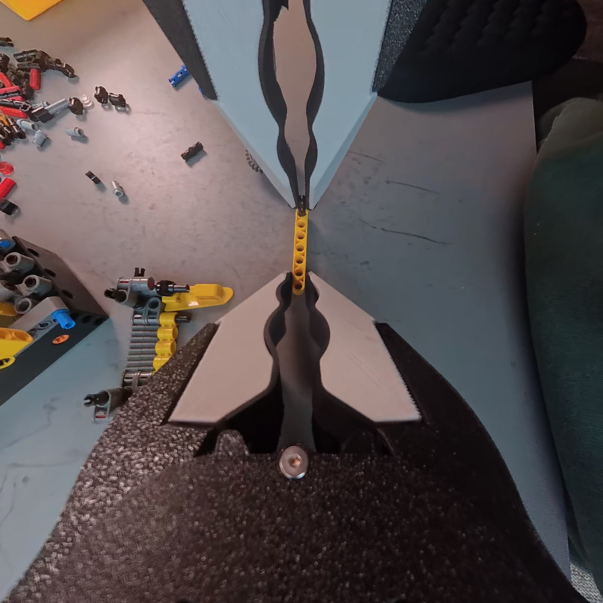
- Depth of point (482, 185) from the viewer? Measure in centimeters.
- It's about 17.6 cm away.
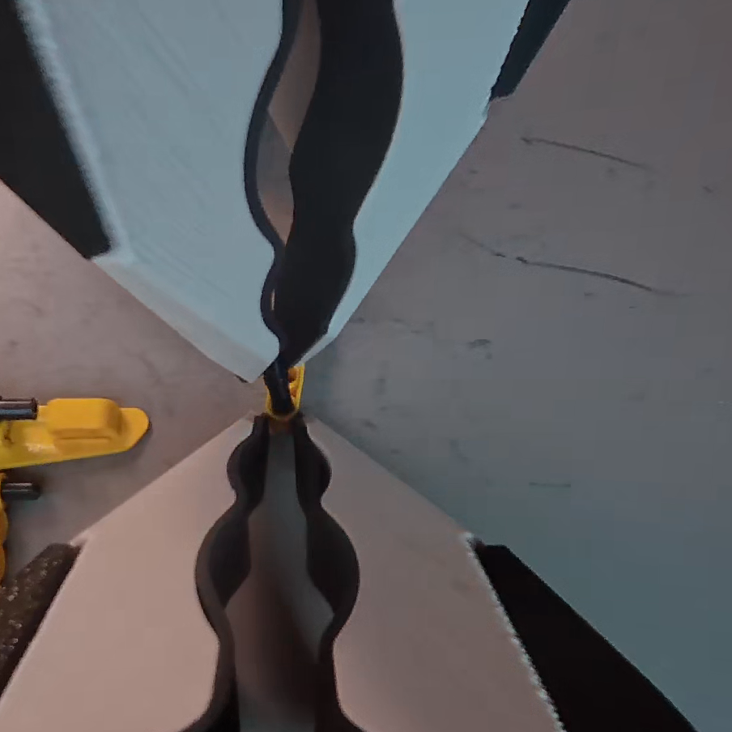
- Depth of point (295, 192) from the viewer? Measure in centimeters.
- It's about 11.5 cm away.
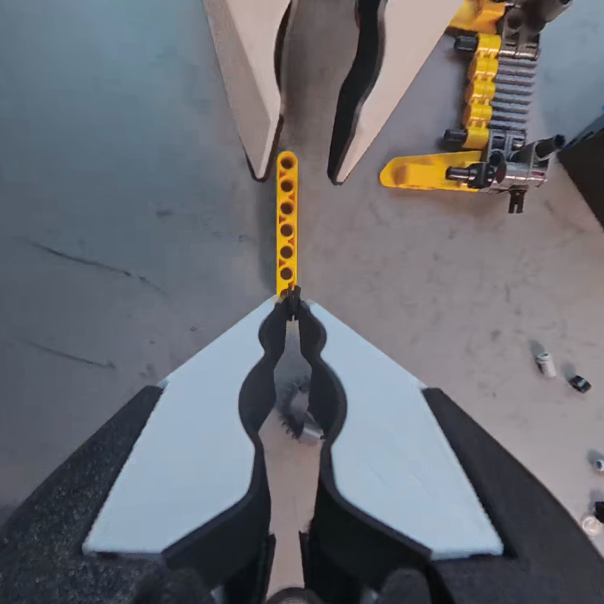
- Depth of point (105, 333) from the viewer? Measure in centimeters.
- It's about 16.6 cm away.
